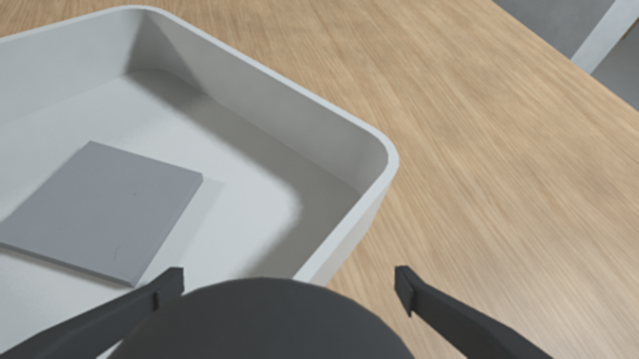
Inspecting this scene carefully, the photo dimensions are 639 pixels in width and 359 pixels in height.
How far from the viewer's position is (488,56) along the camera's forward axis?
0.378m

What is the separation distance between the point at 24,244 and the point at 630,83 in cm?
264.0

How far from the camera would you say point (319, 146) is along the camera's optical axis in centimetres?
21.4

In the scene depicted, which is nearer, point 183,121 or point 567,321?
point 567,321

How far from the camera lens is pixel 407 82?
317 mm

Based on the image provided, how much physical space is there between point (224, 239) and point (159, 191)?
44mm

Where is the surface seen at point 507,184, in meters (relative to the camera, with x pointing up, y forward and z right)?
(-0.004, 0.247, 0.134)

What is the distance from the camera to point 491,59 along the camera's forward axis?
0.375m

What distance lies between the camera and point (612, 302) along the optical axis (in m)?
0.196

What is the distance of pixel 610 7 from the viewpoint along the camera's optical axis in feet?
2.932

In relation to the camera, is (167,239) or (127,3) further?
(127,3)

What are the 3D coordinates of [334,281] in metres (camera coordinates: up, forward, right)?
(-0.053, 0.178, 0.008)

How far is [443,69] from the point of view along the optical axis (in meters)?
0.343

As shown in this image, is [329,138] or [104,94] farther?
[104,94]

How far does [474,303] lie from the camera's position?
18.2 cm

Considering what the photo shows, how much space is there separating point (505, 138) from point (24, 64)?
0.334 m

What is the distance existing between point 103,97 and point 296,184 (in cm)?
14.8
